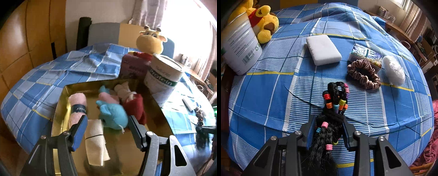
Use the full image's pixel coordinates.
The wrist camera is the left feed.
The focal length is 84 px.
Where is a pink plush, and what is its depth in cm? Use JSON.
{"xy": [107, 98], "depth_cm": 22.6}
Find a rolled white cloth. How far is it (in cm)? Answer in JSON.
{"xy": [95, 140], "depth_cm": 14.7}
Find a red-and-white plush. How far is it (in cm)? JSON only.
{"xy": [134, 104], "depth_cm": 18.1}
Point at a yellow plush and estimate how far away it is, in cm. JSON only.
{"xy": [150, 41], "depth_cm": 21.8}
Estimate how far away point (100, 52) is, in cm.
63.4
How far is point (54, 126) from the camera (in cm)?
15.6
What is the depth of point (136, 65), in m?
0.28
